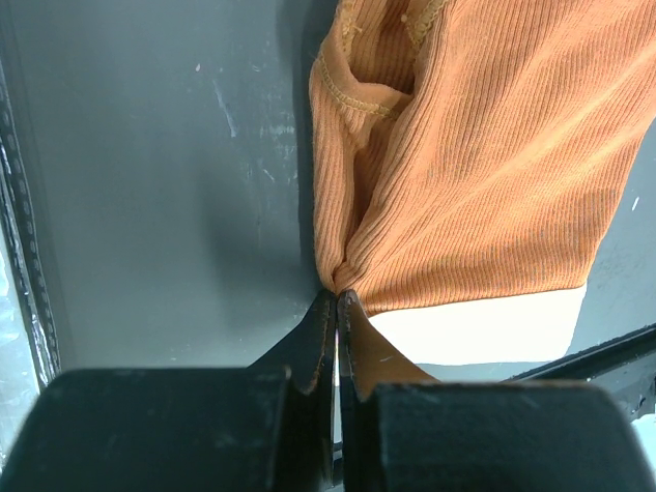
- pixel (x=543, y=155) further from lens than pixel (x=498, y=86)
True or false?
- true
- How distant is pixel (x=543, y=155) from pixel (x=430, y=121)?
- ~63 millimeters
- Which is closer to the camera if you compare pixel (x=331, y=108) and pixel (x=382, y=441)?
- pixel (x=382, y=441)
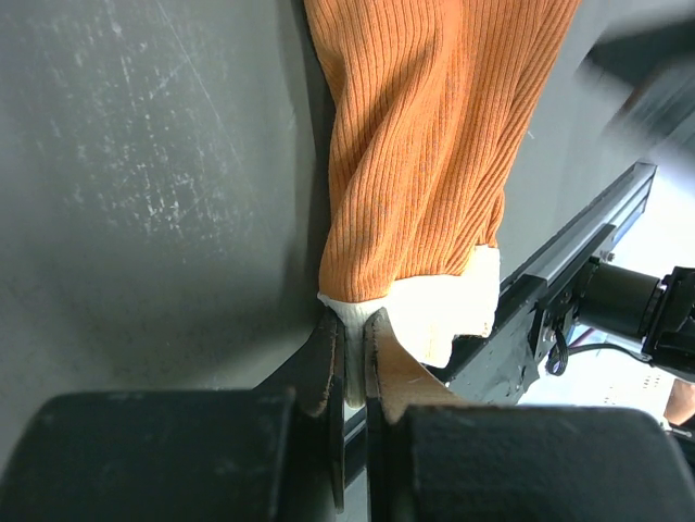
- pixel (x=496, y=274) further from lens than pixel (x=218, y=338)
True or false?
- true
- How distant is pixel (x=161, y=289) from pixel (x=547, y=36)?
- ~133 millimeters
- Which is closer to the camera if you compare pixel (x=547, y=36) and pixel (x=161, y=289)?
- pixel (x=161, y=289)
